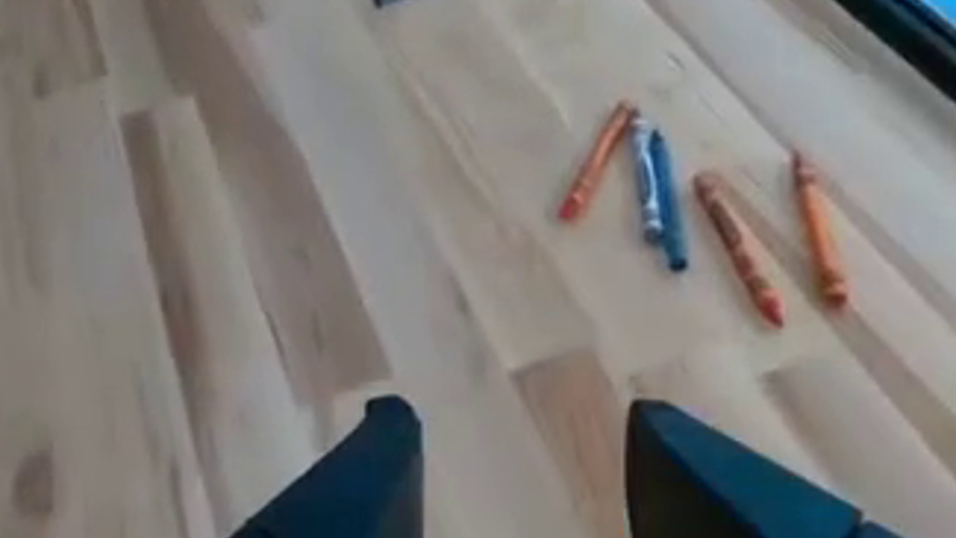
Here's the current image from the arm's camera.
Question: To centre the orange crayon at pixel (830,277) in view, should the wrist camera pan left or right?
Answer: right

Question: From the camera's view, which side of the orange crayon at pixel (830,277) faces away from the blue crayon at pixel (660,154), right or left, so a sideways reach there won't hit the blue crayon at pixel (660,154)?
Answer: right

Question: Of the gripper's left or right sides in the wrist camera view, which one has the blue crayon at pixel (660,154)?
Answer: right

